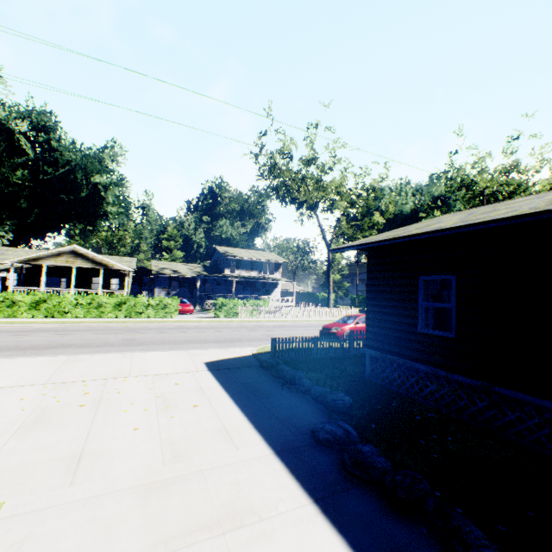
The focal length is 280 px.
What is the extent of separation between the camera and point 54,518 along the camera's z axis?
341 cm

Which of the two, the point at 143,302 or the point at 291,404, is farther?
the point at 143,302

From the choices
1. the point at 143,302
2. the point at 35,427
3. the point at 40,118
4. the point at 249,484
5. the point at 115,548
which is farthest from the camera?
the point at 40,118

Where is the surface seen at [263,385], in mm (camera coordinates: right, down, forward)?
(-388, 3382, 8555)

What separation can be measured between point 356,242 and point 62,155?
2488 inches

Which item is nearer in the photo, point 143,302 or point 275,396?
point 275,396

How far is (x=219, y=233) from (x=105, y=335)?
46.1m

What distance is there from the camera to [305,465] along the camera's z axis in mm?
4695

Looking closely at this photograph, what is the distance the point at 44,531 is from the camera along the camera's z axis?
10.6 feet

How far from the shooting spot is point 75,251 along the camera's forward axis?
1161 inches

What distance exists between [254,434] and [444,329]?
9431mm

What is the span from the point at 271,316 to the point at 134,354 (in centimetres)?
1770

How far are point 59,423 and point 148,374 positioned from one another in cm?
334

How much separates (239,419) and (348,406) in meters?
2.62

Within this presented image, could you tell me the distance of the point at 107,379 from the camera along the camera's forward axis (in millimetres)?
8359

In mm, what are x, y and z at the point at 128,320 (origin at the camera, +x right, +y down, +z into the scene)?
(-11431, 3432, 21328)

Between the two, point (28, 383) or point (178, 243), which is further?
point (178, 243)

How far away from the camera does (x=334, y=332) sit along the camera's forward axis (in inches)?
630

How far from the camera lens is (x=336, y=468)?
4645mm

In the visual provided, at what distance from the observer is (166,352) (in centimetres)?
1200

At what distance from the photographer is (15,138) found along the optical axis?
48219mm

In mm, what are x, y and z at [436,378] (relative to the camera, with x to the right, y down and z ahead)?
(4321, 2746, 7414)

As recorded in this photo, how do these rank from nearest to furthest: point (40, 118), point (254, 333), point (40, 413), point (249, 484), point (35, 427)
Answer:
1. point (249, 484)
2. point (35, 427)
3. point (40, 413)
4. point (254, 333)
5. point (40, 118)
